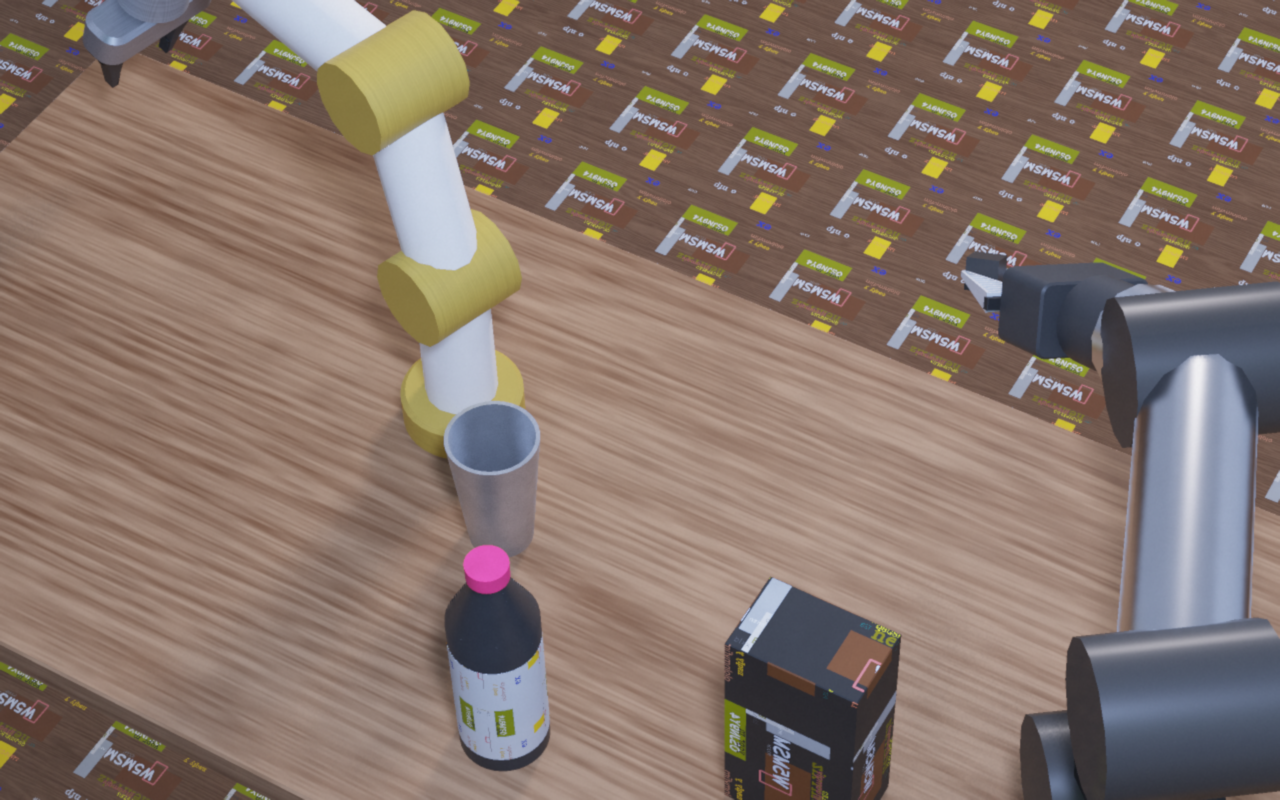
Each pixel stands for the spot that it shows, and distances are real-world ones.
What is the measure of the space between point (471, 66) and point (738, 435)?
1.766 meters

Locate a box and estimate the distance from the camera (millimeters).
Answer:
(808, 700), 1754 millimeters

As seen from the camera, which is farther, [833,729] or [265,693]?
[265,693]

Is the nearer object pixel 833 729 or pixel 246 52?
pixel 833 729

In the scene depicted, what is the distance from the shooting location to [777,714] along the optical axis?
1.786m

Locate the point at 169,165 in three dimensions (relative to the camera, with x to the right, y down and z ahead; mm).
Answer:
(-400, -199, 2317)

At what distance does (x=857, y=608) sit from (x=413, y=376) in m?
0.392

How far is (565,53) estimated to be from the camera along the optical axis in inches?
149.19

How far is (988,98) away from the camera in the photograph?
3711 mm

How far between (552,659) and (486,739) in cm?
11.0

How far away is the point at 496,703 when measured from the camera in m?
1.850

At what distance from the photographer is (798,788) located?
1.837 metres

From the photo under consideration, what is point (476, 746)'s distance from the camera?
189.9 cm

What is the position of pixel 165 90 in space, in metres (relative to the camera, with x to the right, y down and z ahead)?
(-0.414, -0.270, 2.378)

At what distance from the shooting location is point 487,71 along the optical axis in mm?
3769

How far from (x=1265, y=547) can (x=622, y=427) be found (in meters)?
0.495

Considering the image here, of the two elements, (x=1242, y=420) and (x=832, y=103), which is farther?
(x=832, y=103)

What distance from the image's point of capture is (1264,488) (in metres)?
3.261
